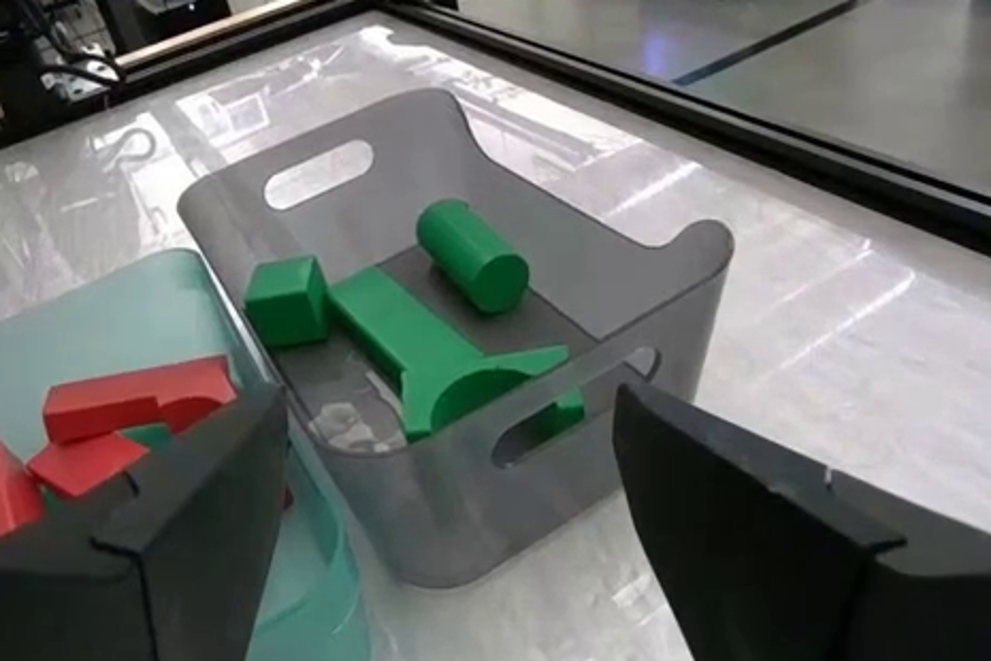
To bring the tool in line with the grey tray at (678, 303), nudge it right.
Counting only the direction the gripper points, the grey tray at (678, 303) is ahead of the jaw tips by 7.8 centimetres.
